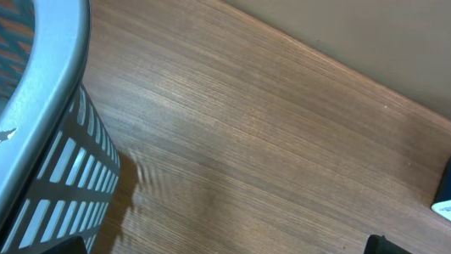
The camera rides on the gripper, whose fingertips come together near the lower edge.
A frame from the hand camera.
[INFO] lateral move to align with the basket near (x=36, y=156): 6.4 cm left
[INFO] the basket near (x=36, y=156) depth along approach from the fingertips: 1.2 cm
